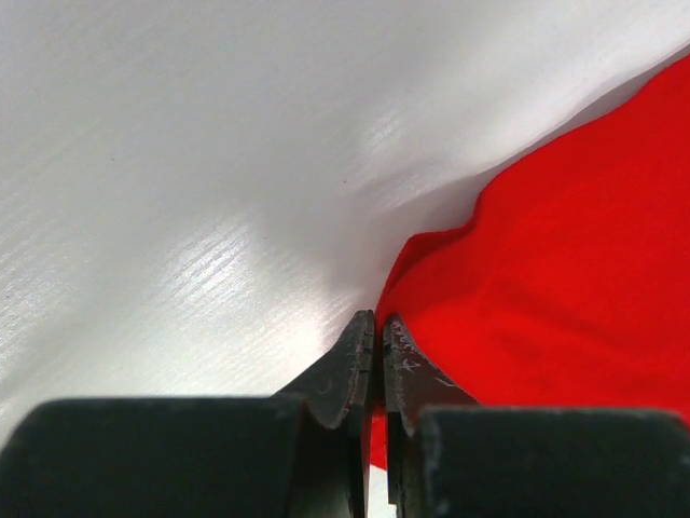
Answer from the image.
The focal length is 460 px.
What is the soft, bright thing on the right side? A red cloth
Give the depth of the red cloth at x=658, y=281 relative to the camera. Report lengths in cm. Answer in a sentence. The red cloth at x=658, y=281 sits about 16.2 centimetres away.
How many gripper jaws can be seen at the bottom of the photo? Two
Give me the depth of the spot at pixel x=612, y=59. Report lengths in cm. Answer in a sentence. It's 13.4 centimetres away.
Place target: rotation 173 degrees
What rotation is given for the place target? 173 degrees
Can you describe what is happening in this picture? A dark two-jawed gripper is at the edge of a red cloth lying on a shiny, pale grey surface.
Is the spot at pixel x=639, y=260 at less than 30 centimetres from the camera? yes
